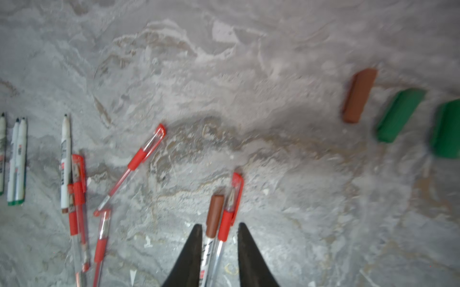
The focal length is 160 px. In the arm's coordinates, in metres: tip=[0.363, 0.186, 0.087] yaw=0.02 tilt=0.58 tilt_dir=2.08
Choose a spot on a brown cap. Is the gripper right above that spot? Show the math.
Brown cap: at (216, 204)
Where the gripper would land: (242, 197)
Offset right in the image: about -0.026 m
Offset up in the image: about -0.007 m
Image right, in the arm's axes = (cos(yaw), sin(yaw)) = (cos(0.02), sin(0.02)) = (1.000, 0.020)
Image up, in the arm's axes = (-sin(yaw), cos(yaw)) = (-0.020, 1.000)
Move = offset right * image right + offset up * image up = -0.026 * (1.000, 0.020) + (-0.007) * (-0.020, 1.000) = (-0.026, -0.008) m
Target = tip + move = (0.363, 0.186) + (-0.026, -0.008) = (0.337, 0.178) m
Distance to move = sqrt((-0.026)^2 + (-0.008)^2) = 0.027 m
Lined up (within 0.02 m)? 0.027 >= 0.02, so no
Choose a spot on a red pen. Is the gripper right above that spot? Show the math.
Red pen: at (147, 148)
Where the gripper would land: (242, 197)
Offset right in the image: about -0.114 m
Offset up in the image: about 0.046 m
Image right, in the arm's axes = (cos(yaw), sin(yaw)) = (cos(0.02), sin(0.02)) = (1.000, 0.020)
Image up, in the arm's axes = (-sin(yaw), cos(yaw)) = (-0.020, 1.000)
Move = offset right * image right + offset up * image up = -0.114 * (1.000, 0.020) + 0.046 * (-0.020, 1.000) = (-0.115, 0.044) m
Target = tip + move = (0.363, 0.186) + (-0.115, 0.044) = (0.248, 0.230) m
Distance to move = sqrt((-0.115)^2 + 0.044^2) = 0.123 m
Lined up (within 0.02 m)? 0.123 >= 0.02, so no
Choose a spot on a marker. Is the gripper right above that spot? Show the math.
Marker: at (66, 159)
Where the gripper would land: (242, 197)
Offset right in the image: about -0.257 m
Offset up in the image: about 0.030 m
Image right, in the arm's axes = (cos(yaw), sin(yaw)) = (cos(0.02), sin(0.02)) = (1.000, 0.020)
Image up, in the arm's axes = (-sin(yaw), cos(yaw)) = (-0.020, 1.000)
Move = offset right * image right + offset up * image up = -0.257 * (1.000, 0.020) + 0.030 * (-0.020, 1.000) = (-0.258, 0.025) m
Target = tip + move = (0.363, 0.186) + (-0.258, 0.025) = (0.105, 0.211) m
Distance to move = sqrt((-0.258)^2 + 0.025^2) = 0.259 m
Lined up (within 0.02 m)? 0.259 >= 0.02, so no
